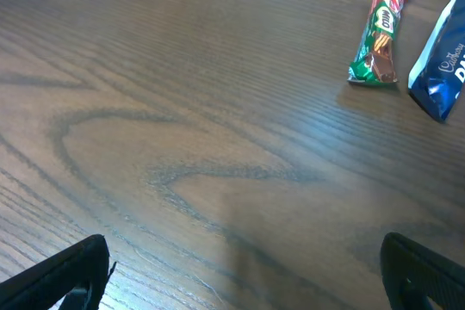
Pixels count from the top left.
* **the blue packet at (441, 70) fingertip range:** 18.9 cm
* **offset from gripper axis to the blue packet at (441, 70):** right 13.6 cm, up 4.5 cm
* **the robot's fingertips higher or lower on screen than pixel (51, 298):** higher
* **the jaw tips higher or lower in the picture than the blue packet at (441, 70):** lower
